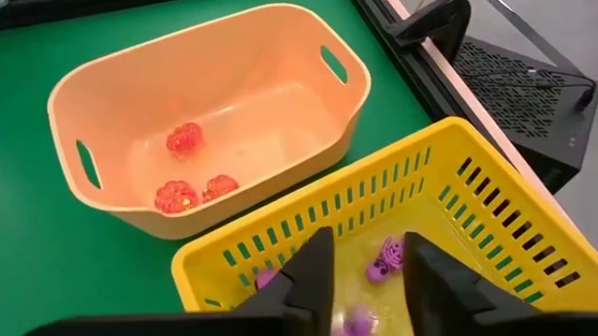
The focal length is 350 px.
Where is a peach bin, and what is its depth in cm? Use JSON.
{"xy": [206, 59], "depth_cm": 22.1}
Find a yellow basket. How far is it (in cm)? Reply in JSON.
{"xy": [506, 224], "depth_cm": 17.7}
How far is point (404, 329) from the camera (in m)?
0.187
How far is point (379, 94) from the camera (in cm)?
26.9
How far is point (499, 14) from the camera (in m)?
1.737
